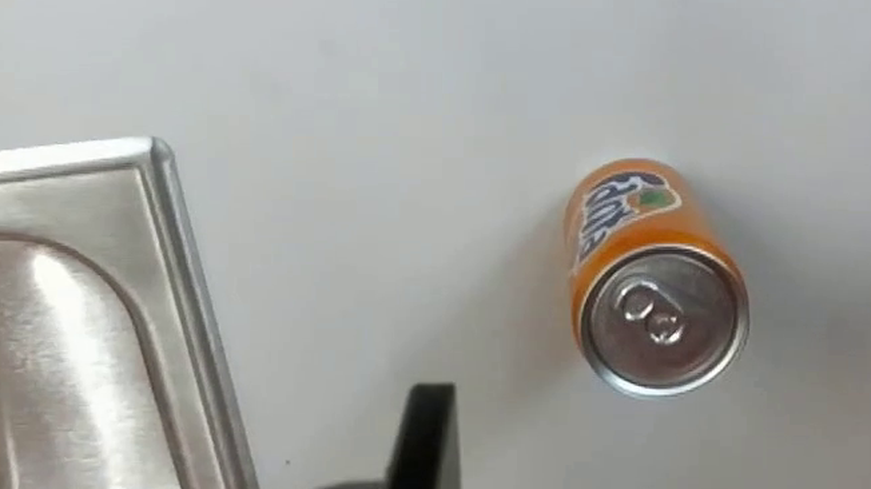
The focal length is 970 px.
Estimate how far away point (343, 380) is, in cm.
43.2
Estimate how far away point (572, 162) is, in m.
0.394
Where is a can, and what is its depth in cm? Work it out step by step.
Pixel: (655, 275)
Endpoints: (569, 284), (738, 269)
Size in pixels = √((738 - 569)² + (284 - 269)²) = 170 px
True size ≈ 5.3 cm
Distance from the camera = focal length × true size / size in pixels = 970 × 5.3 / 170 = 30.2 cm
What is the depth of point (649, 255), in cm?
30.2
